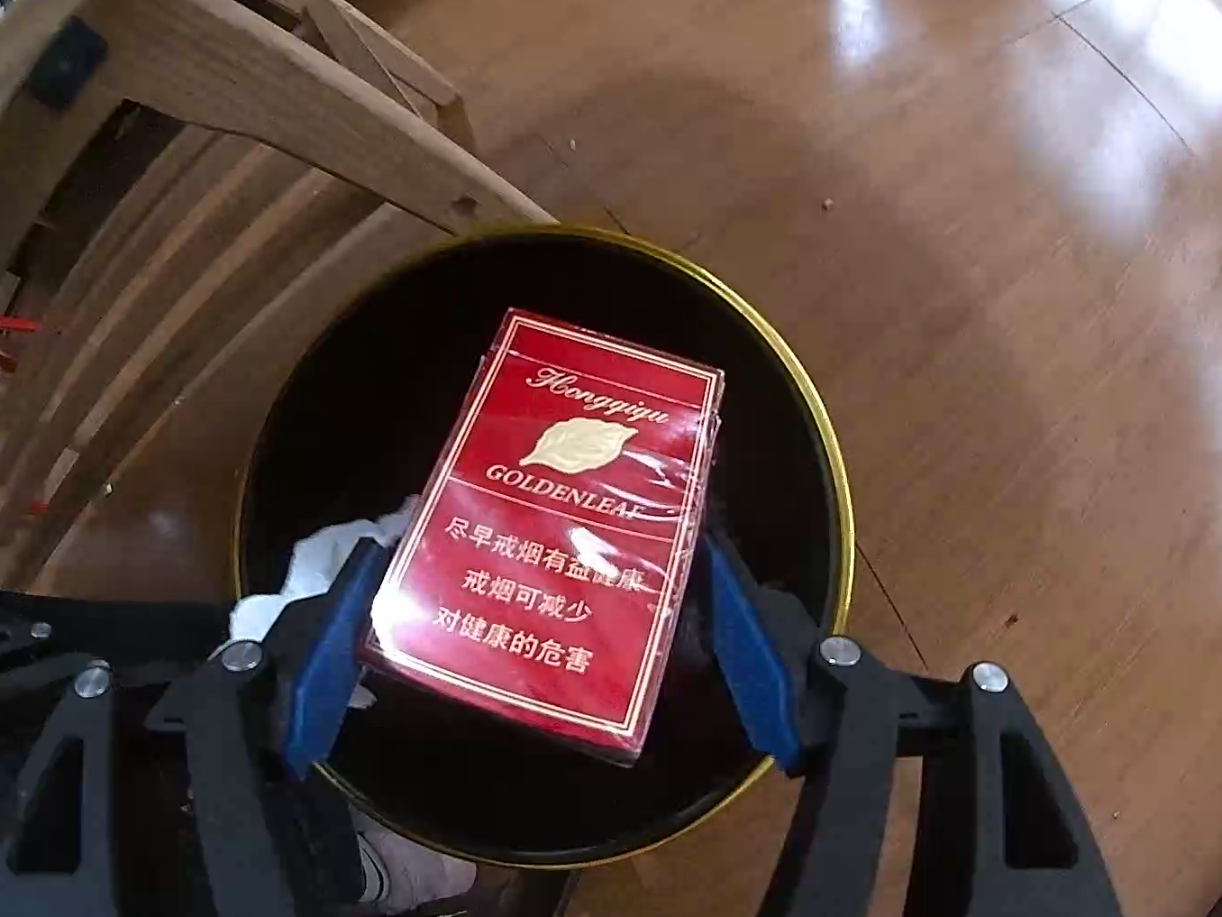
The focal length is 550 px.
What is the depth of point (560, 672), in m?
0.09
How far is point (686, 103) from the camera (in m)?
0.51
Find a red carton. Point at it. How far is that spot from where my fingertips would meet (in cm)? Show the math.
Where the fingertips would meet: at (546, 560), depth: about 12.9 cm
Red carton: at (531, 591), depth: about 10.1 cm
Forward = object depth - fingertip depth = 10.1 - 12.9 = -2.8 cm
Right of the fingertips: about -0.3 cm
Down from the fingertips: about -0.2 cm
Straight-line distance = sqrt(forward^2 + right^2 + down^2) = sqrt((-2.8)^2 + (-0.3)^2 + (-0.2)^2) = 2.8 cm
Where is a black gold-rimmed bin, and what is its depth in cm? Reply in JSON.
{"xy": [360, 420], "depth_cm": 25.5}
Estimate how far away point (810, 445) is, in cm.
16.8
